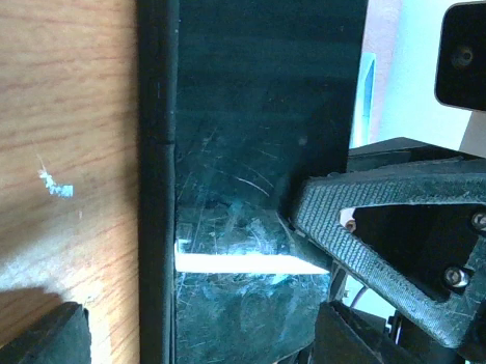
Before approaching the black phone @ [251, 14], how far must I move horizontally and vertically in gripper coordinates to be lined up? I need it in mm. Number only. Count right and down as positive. (13, -66)
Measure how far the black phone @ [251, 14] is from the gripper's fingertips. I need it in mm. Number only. 80
